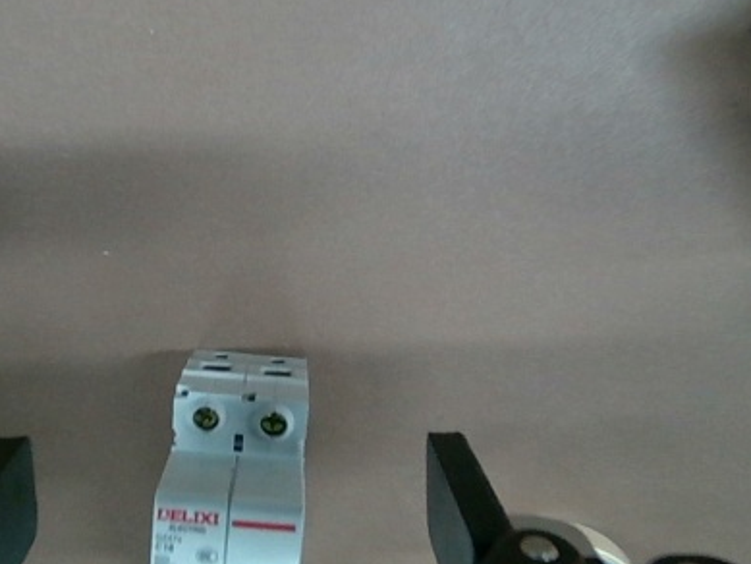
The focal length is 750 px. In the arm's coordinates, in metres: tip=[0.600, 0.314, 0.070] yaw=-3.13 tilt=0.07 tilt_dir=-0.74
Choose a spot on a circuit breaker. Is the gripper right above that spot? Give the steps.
Circuit breaker: pixel (238, 499)
Where the gripper would land: (245, 390)
Error right in the picture ≈ 0.000 m
Error up in the picture ≈ -0.019 m
Picture right, in the arm's axes = (cos(yaw), sin(yaw)) = (cos(-3.13), sin(-3.13)) = (-1.000, -0.012)
Picture up, in the arm's axes = (-sin(yaw), cos(yaw)) = (0.012, -1.000)
Move = error right × picture right + error up × picture up = 0.000 × (-1.000, -0.012) + (-0.019) × (0.012, -1.000) = (0.000, 0.019) m
Target = tip + move = (0.600, 0.314) + (0.000, 0.019) = (0.600, 0.333) m
Length of the move = √(0.000² + 0.019²) = 0.019 m
Lined up (within 0.02 m)? 0.019 < 0.02, so yes
